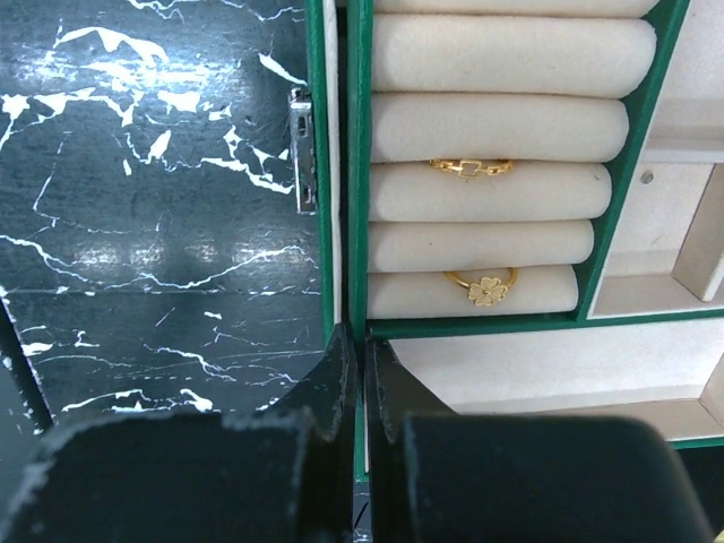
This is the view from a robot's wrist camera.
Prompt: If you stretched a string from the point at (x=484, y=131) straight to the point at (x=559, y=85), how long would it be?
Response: Somewhere around 2 centimetres.

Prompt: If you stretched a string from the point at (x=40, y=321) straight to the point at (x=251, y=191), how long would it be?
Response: Somewhere around 12 centimetres.

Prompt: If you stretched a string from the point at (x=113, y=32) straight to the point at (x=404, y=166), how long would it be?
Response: Somewhere around 12 centimetres.

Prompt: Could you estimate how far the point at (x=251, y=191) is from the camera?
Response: Somewhere near 19 centimetres.

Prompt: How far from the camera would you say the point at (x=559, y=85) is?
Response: About 10 centimetres.

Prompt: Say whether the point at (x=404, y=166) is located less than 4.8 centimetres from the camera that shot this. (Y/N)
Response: N.

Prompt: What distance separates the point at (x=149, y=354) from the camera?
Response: 22 centimetres or so.

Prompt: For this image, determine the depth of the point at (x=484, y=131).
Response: Its depth is about 10 centimetres.

